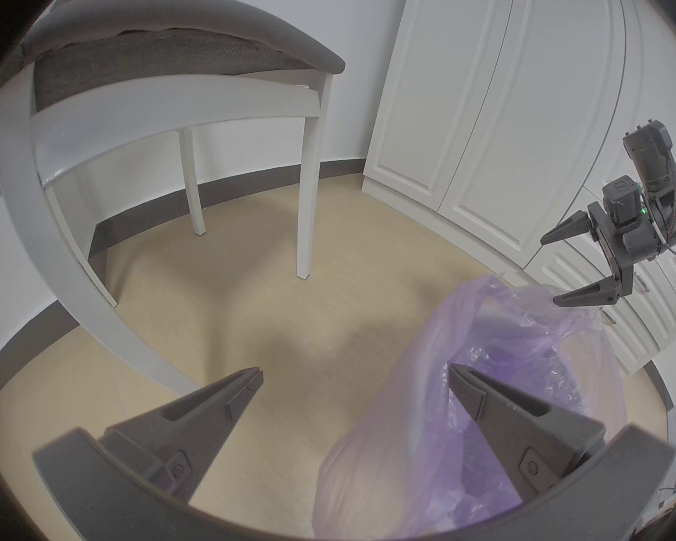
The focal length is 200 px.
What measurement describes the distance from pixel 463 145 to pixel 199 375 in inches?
37.55

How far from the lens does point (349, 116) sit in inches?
34.02

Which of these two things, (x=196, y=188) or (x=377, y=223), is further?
(x=377, y=223)

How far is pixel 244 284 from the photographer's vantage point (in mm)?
454

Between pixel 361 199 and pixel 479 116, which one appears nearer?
pixel 479 116

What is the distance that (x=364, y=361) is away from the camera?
14.47 inches

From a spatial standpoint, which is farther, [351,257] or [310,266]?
[351,257]

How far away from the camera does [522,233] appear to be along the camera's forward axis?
0.52 metres

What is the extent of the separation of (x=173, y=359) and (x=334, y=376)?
1.003 feet

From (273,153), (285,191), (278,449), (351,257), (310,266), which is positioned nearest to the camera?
(278,449)

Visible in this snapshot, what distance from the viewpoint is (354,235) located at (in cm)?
66.7

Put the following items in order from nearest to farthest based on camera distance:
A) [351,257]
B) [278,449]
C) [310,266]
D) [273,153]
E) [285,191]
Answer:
[278,449]
[310,266]
[351,257]
[273,153]
[285,191]

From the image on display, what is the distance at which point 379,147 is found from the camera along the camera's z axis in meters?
0.78

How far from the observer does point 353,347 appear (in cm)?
38.5

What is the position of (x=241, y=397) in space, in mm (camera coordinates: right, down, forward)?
(-42, 54, 73)

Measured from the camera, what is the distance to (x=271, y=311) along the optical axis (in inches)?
16.39

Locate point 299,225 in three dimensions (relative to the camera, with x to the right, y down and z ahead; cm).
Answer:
(-7.8, -9.0, 39.9)

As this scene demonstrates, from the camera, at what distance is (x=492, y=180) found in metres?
0.53

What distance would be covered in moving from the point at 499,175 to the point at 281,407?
85.8cm

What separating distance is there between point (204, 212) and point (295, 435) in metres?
0.73

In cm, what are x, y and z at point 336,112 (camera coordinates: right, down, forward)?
(-1.7, -74.3, 80.0)

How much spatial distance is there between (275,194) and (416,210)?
0.60 metres

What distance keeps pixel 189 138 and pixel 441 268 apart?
0.81 metres
